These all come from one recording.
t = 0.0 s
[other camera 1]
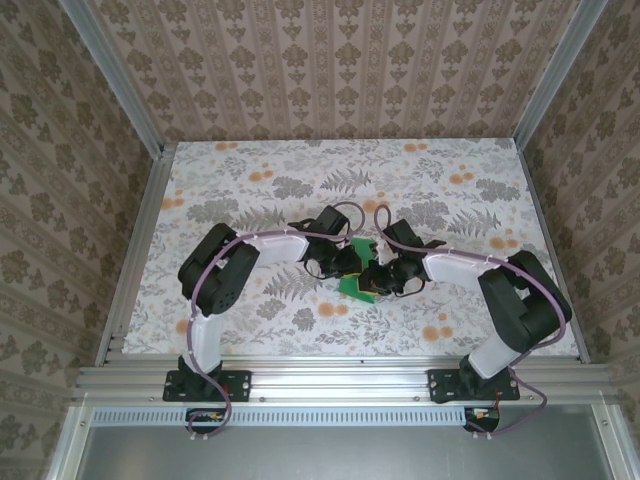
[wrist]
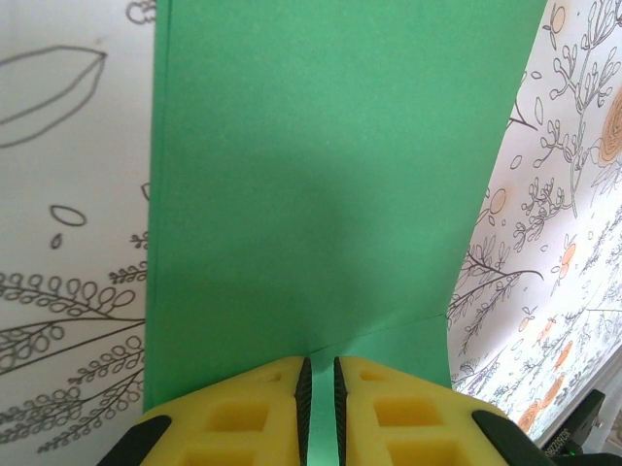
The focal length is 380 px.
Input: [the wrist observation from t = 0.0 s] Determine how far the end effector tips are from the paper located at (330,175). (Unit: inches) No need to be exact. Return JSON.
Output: {"answer_in": 2}
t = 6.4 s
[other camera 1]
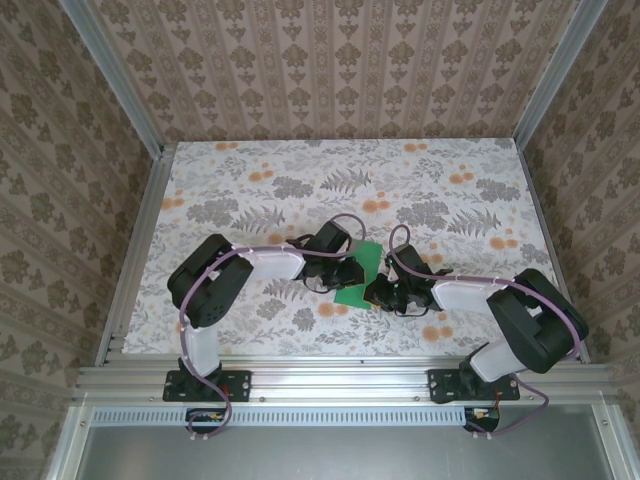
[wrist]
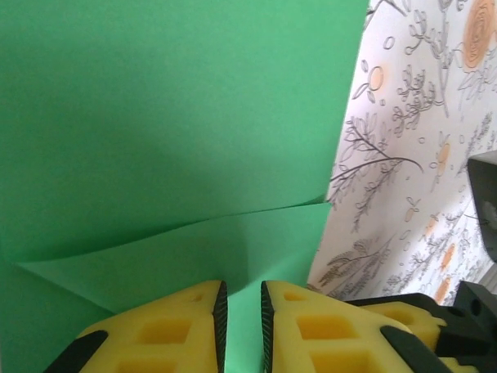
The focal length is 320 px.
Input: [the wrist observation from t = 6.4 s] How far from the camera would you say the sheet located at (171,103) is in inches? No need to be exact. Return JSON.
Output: {"answer_in": 3}
